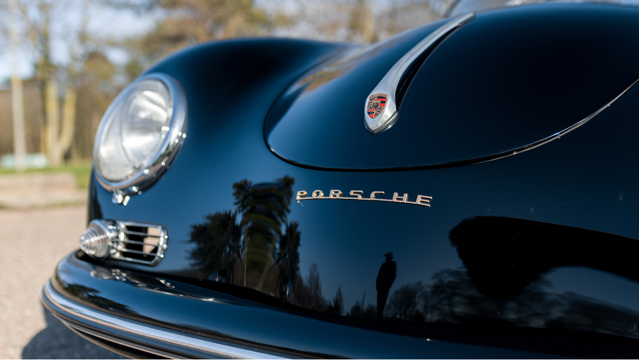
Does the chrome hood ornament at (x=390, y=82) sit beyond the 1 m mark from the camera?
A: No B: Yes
A
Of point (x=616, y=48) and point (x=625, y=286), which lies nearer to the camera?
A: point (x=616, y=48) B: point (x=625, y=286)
B
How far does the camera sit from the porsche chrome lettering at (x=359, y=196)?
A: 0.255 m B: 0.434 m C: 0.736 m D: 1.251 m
C
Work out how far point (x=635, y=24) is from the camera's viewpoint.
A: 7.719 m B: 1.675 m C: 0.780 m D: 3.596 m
C
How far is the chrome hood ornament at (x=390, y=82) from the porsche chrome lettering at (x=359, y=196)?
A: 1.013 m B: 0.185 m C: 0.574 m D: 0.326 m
B
